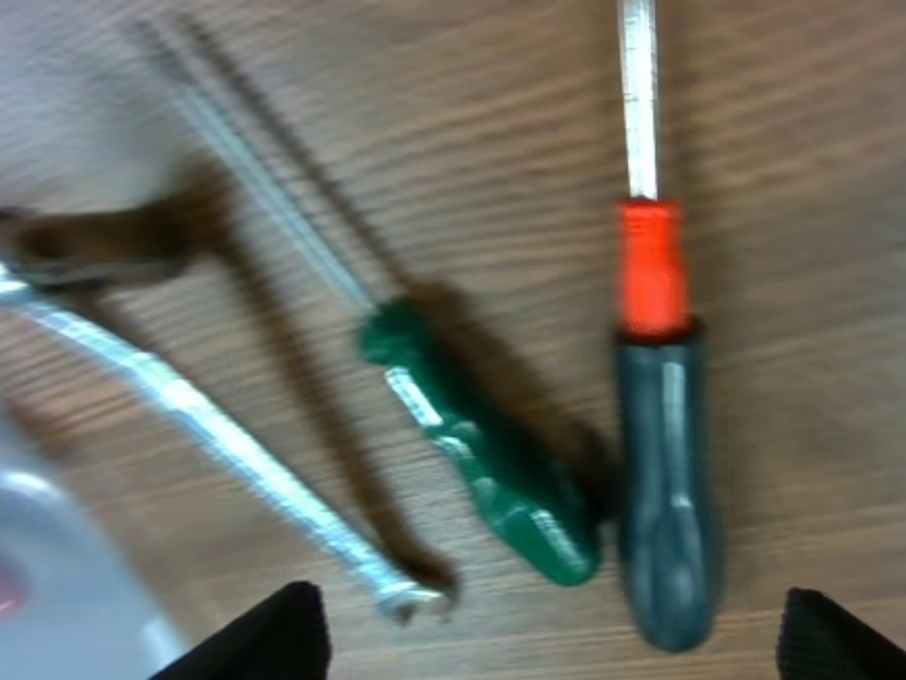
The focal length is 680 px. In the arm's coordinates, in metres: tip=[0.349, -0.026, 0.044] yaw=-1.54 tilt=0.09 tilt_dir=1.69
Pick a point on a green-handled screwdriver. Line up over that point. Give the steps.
Green-handled screwdriver: pixel (531, 504)
Spot straight below the gripper: (577, 421)
Gap right in the image ≈ -0.008 m
Gap up in the image ≈ -0.012 m
Image right, in the arm's axes = (cos(yaw), sin(yaw)) = (cos(-1.54), sin(-1.54)) = (0.031, -1.000)
Image up, in the arm's axes = (-sin(yaw), cos(yaw)) = (1.000, 0.031)
Move = gap right × image right + gap up × image up = -0.008 × (0.031, -1.000) + (-0.012) × (1.000, 0.031) = (-0.012, 0.008) m
New position = tip + move = (0.349, -0.026) + (-0.012, 0.008) = (0.337, -0.018) m
Length of the move = √((-0.012)² + 0.008²) = 0.014 m
Already lined up (within 0.02 m)? 0.014 < 0.02, so yes
